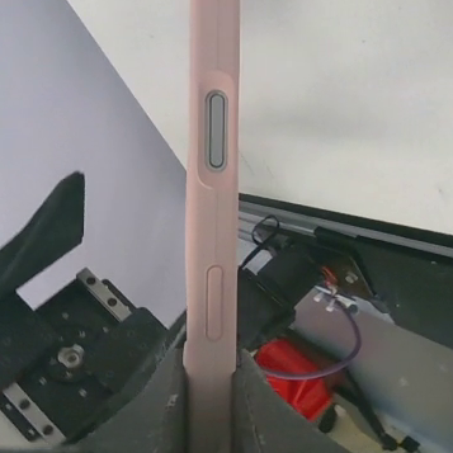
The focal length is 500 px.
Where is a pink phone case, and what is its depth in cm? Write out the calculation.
Location: (211, 220)
Opposite edges: (187, 241), (236, 242)
Apparent size = √((236 − 187)² + (242 − 241)²) = 49 px
Physical size ≈ 1.2 cm
Distance = focal length × physical size ÷ apparent size = 500 × 1.2 ÷ 49 = 12.2 cm
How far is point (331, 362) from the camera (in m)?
0.826
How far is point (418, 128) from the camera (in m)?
0.330
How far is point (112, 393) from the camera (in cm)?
29.5
